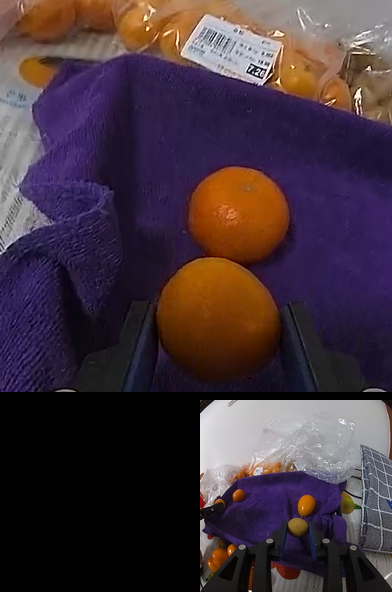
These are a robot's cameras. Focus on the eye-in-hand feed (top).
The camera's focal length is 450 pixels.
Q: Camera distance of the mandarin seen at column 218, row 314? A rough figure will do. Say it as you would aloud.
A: four inches
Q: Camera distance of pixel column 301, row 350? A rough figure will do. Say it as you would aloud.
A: four inches
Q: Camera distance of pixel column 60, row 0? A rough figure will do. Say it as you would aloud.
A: ten inches
